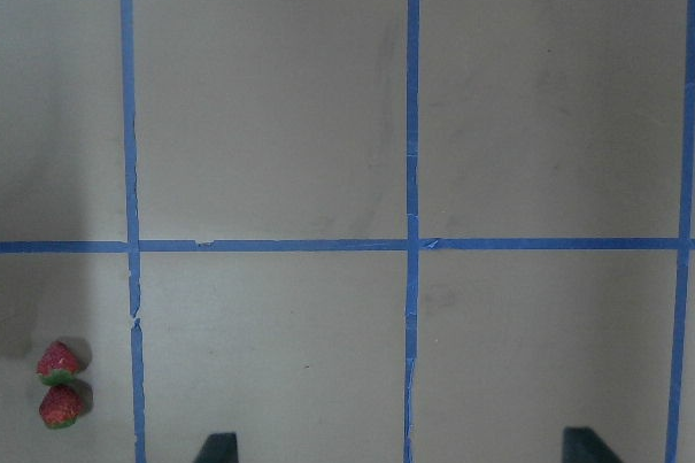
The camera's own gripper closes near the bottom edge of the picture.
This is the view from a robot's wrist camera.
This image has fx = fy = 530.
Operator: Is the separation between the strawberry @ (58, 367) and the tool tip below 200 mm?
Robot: no
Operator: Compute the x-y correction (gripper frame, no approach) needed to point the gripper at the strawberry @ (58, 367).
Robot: left by 266 mm and down by 69 mm
